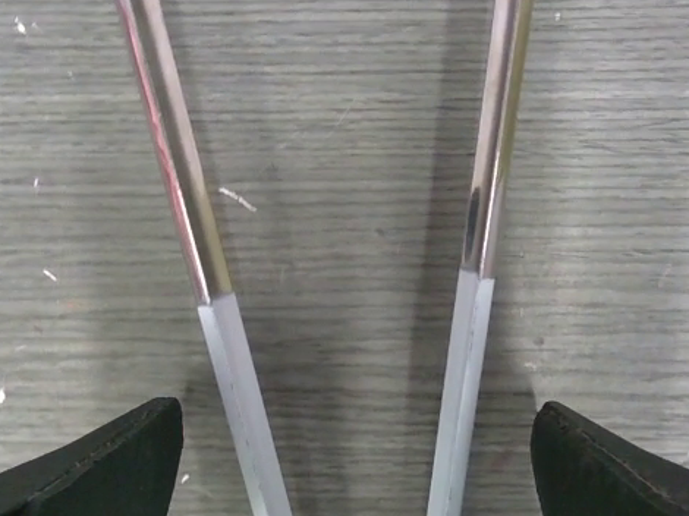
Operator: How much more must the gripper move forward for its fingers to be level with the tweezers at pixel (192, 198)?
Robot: 3.8 cm from the fingertips.
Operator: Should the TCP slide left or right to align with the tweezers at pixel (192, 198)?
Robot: Should be left.
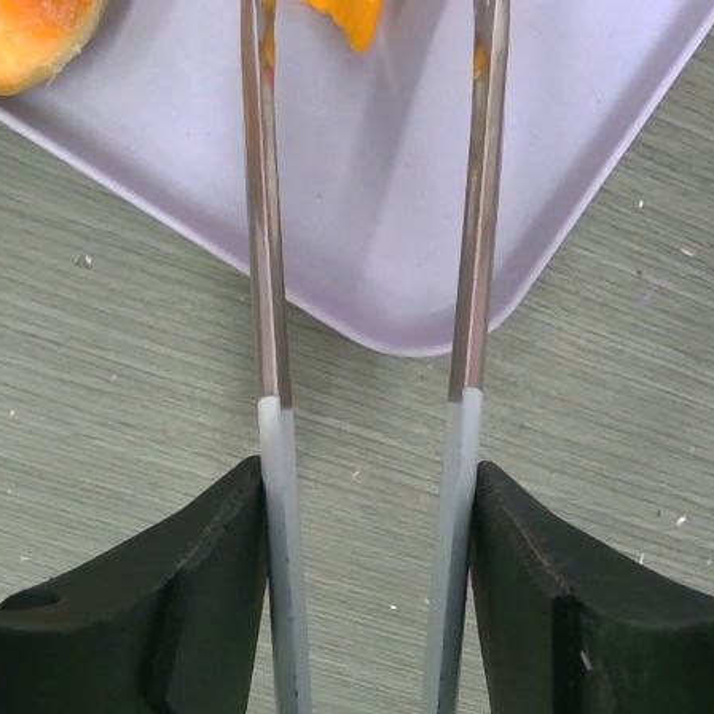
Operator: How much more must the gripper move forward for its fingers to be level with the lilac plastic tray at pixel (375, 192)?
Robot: 8.7 cm from the fingertips.
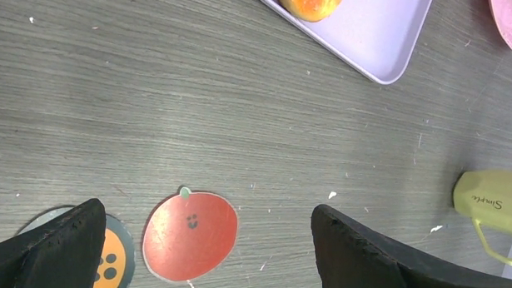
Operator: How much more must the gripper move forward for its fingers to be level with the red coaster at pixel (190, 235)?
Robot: 6.6 cm from the fingertips.
